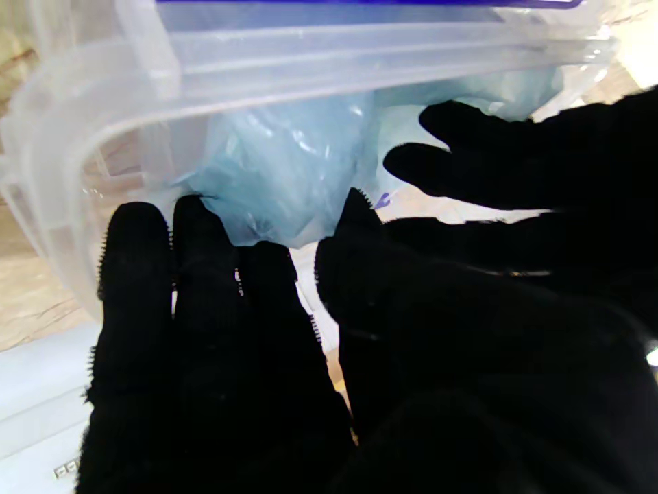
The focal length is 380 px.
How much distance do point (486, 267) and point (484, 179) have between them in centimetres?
3.7

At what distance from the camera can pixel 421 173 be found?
17.1cm

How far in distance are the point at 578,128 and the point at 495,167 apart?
0.107ft

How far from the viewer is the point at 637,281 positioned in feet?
0.293

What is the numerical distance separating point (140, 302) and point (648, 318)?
0.117m

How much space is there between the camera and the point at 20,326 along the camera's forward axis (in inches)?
9.71

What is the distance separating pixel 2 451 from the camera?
259 mm

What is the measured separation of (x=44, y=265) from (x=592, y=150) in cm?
26.9

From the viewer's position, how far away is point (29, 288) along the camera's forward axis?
21.0 centimetres

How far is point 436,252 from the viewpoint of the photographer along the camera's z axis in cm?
16.6

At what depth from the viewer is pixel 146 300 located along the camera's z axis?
93 mm

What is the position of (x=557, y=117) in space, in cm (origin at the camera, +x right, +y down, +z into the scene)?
(9.1, -5.2, 15.7)

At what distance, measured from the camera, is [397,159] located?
0.564 ft

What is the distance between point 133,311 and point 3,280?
0.162 metres

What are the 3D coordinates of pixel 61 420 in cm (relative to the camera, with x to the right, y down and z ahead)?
(-21.5, 13.9, 28.3)

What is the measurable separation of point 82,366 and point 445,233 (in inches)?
12.30

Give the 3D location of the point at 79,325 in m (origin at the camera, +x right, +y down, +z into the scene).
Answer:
(-0.210, 0.066, 0.300)

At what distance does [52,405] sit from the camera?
11.16 inches
